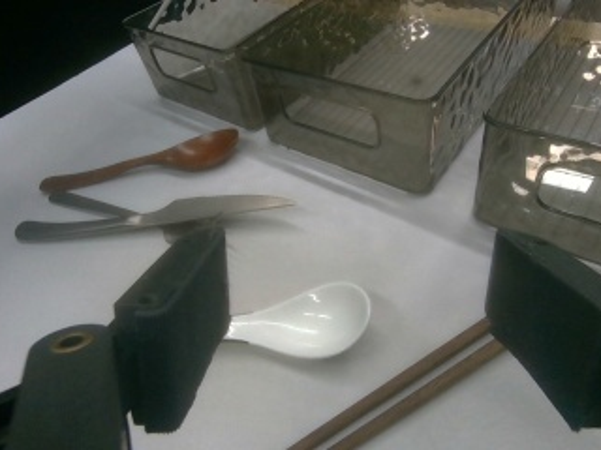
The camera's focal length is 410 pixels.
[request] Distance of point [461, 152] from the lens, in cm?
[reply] 29.9
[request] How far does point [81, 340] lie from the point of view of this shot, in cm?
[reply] 6.5
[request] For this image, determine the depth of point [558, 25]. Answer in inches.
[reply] 10.3
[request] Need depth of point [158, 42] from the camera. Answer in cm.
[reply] 36.2
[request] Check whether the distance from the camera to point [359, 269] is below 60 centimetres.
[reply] Yep
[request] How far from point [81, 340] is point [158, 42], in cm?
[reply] 35.7
